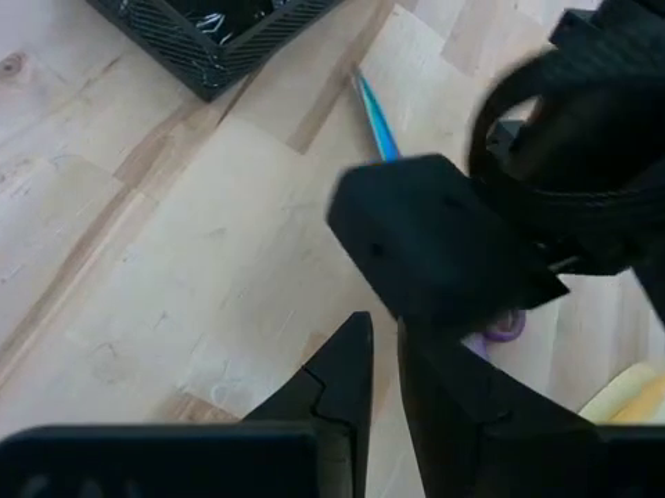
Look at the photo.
the spot at (x=15, y=419) z-depth: 0.156 m
the spot at (x=57, y=372) range from camera: 0.165 m
camera-to-spot at (x=121, y=103) distance: 0.211 m
distance camera to the spot at (x=87, y=313): 0.176 m
